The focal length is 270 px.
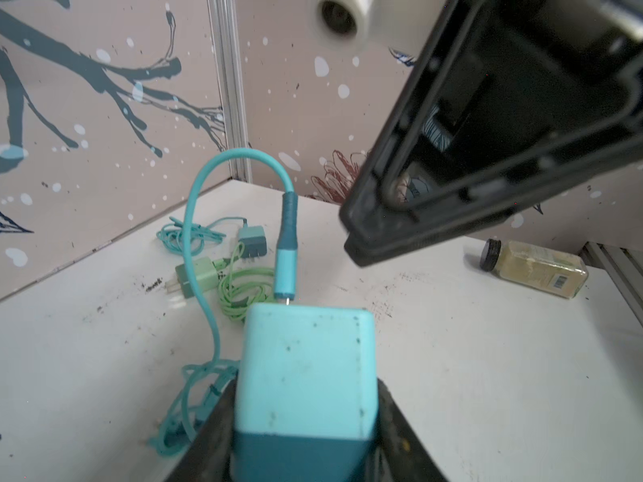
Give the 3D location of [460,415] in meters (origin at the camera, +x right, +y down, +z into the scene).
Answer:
(0.120, 0.143, 0.250)

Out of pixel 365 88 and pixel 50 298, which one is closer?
pixel 50 298

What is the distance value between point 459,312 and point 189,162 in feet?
1.88

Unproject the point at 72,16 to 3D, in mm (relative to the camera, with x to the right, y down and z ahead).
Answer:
(-347, -292, 346)

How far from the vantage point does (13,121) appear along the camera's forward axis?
31.9 centimetres

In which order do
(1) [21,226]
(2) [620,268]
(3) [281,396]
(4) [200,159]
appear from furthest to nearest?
(4) [200,159] → (2) [620,268] → (1) [21,226] → (3) [281,396]

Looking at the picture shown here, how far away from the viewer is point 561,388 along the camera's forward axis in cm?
27.8

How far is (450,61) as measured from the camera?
0.07 meters

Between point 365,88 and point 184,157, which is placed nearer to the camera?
point 365,88

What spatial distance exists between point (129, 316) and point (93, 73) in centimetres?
35.2

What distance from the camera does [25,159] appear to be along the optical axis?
33.7cm

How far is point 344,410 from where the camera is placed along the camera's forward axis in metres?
0.07

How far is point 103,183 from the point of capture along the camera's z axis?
0.43 m

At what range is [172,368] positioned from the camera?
10.31 inches

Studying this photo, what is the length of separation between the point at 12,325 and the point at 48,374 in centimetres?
10.2

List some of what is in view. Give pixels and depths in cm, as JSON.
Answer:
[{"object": "teal block-shaped charger", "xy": [303, 368], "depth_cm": 7.7}]

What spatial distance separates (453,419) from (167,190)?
582 mm

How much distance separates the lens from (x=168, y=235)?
1.357ft
